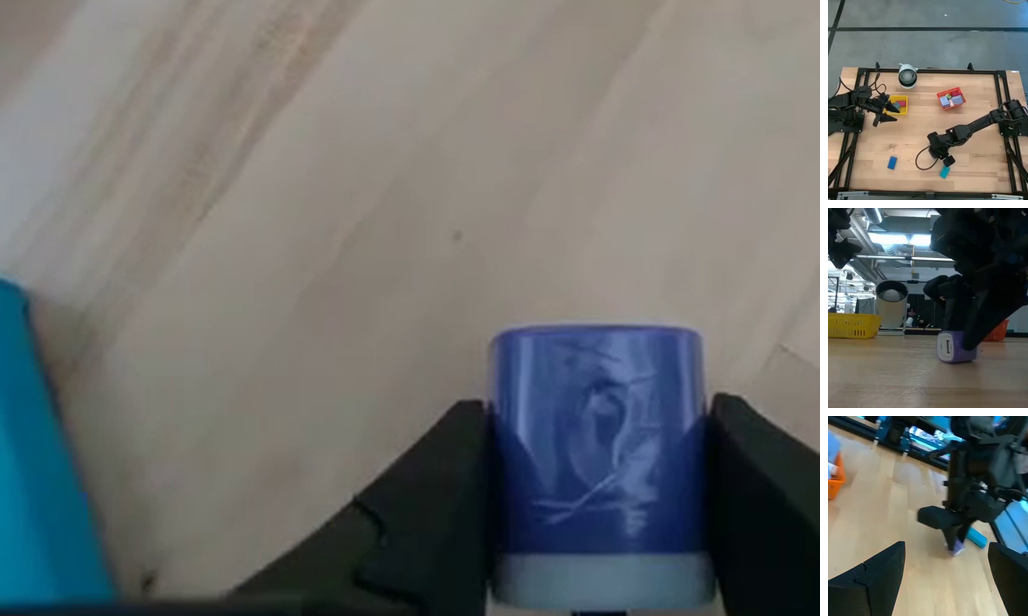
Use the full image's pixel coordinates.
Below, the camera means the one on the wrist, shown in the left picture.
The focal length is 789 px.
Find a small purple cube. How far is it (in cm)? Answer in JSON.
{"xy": [595, 454], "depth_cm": 9.1}
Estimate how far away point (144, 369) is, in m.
0.128
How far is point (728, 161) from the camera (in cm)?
13.0
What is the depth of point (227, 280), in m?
0.130
